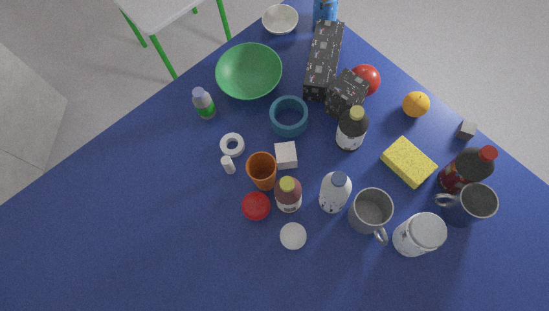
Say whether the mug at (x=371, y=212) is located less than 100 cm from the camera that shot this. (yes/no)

Yes

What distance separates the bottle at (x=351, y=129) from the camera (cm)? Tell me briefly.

Depth: 77.3 cm.

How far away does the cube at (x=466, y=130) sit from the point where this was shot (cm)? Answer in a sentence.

The cube at (x=466, y=130) sits about 84.1 cm away.

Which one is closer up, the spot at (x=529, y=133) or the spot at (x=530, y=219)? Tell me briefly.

the spot at (x=530, y=219)

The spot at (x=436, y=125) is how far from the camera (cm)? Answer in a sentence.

It's about 88.7 cm away.

